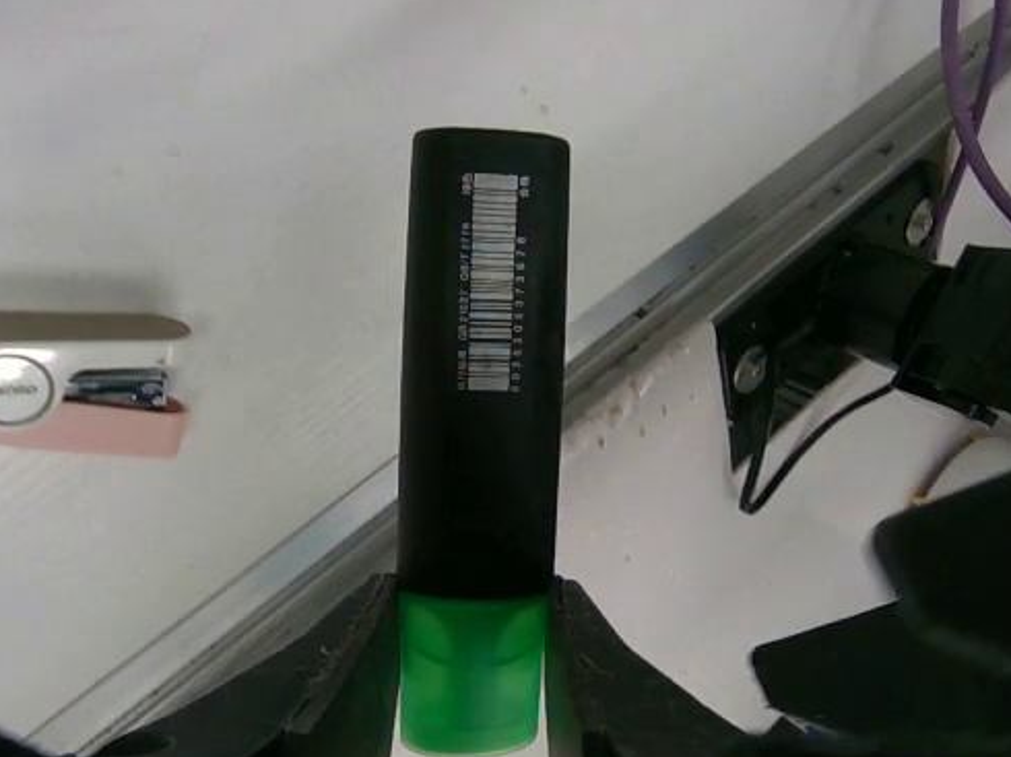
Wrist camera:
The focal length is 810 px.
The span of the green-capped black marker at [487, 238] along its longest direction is ten centimetres.
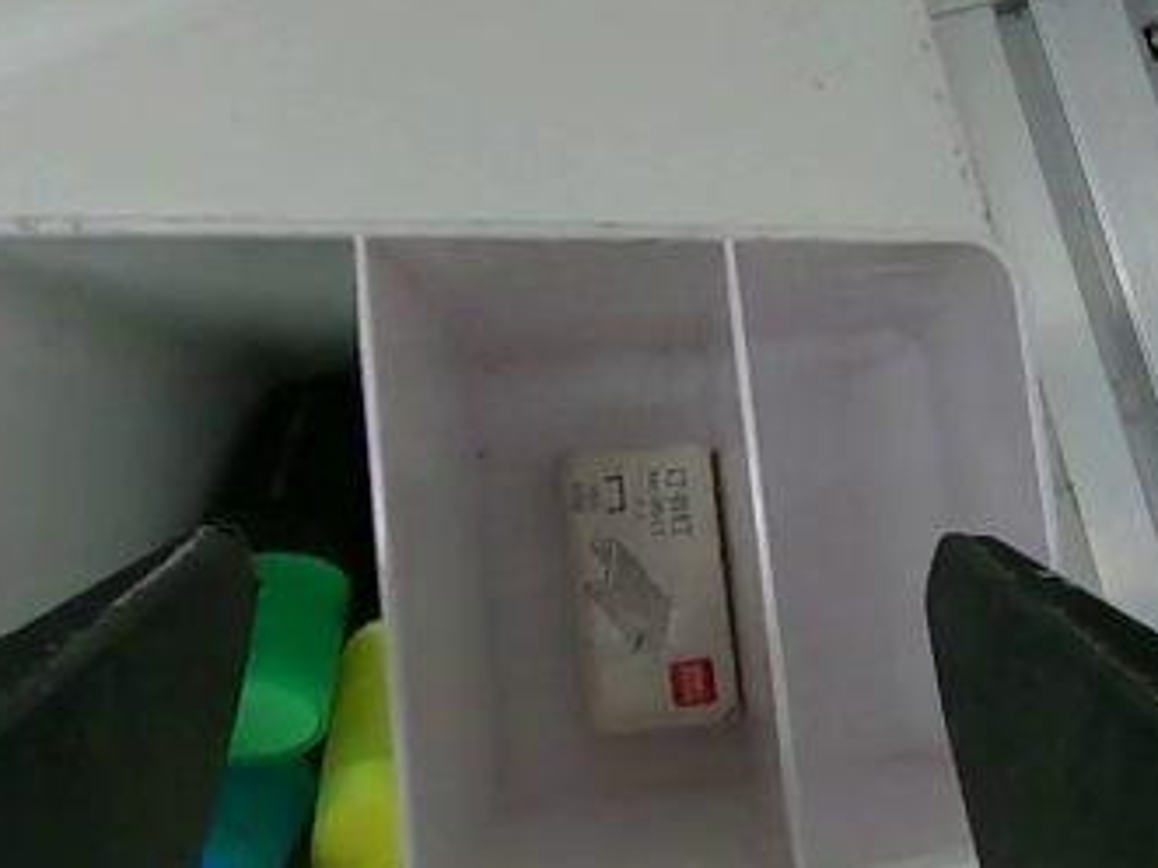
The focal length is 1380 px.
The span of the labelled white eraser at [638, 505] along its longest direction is five centimetres.
